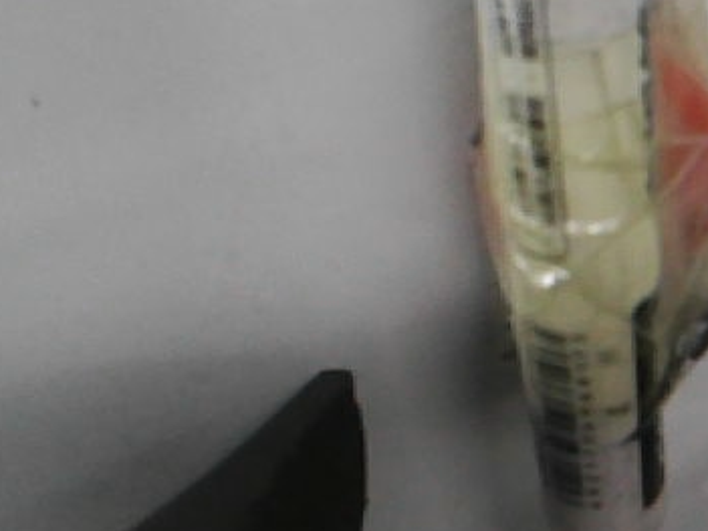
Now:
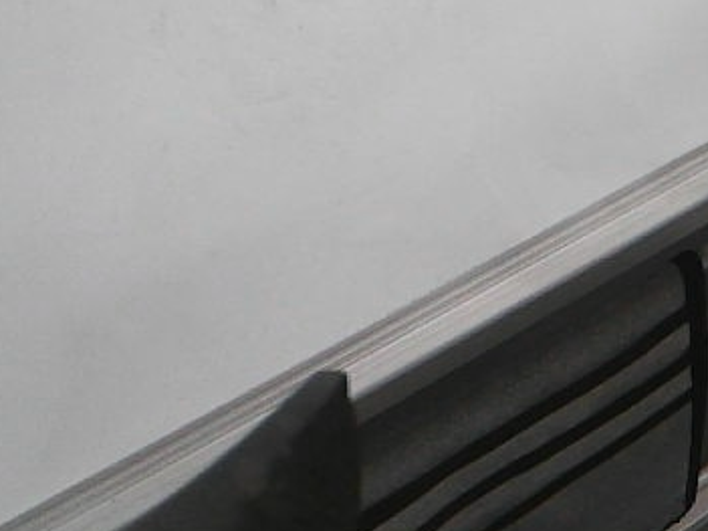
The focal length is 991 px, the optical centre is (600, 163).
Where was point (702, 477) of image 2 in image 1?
out of view
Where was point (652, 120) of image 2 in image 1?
out of view
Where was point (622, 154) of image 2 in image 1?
out of view
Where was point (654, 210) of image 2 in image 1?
out of view
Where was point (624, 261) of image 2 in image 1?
out of view
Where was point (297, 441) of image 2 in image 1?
on the gripper
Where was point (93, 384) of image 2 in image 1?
out of view
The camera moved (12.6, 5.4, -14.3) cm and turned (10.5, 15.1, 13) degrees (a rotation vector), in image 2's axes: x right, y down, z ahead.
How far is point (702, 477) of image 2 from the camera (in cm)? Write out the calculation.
Same point in image 1: out of view, so can't triangulate
Estimated depth ≈ 67.1 cm
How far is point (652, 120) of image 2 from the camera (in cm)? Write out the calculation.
Same point in image 1: out of view, so can't triangulate
Estimated depth ≈ 34.4 cm
